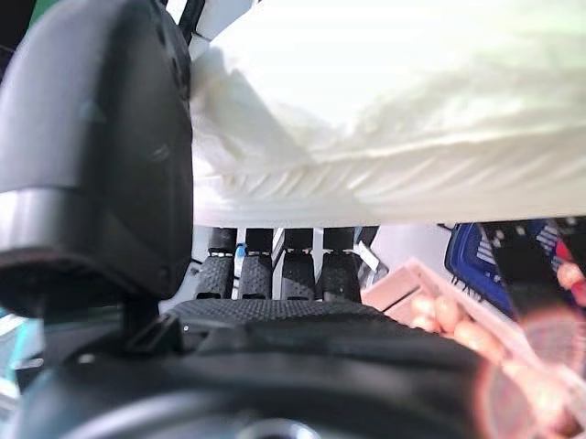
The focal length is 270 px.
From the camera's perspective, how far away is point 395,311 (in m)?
0.663

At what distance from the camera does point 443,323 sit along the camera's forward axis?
21.29 inches

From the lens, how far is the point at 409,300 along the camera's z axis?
0.657m

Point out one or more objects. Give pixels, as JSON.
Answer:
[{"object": "cabbage", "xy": [393, 120]}]
